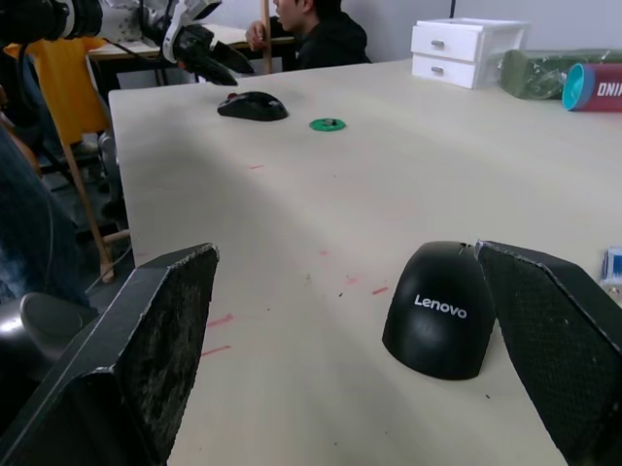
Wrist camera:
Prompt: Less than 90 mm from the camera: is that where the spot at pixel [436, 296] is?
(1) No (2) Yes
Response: 1

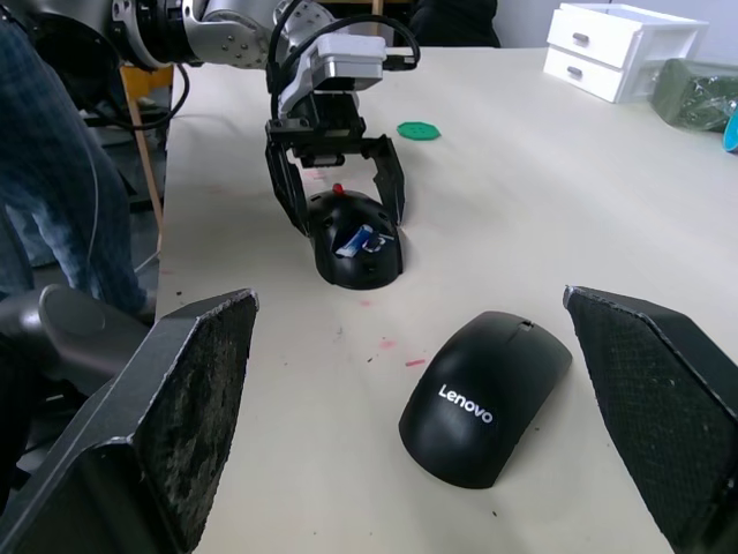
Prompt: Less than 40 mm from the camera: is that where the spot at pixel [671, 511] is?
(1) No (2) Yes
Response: 1

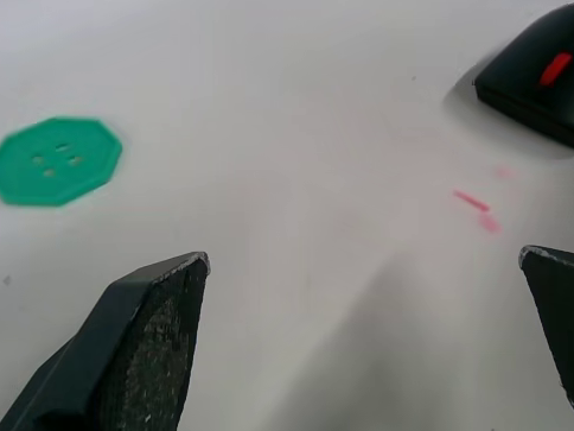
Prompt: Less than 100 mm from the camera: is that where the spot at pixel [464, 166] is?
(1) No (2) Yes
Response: 1

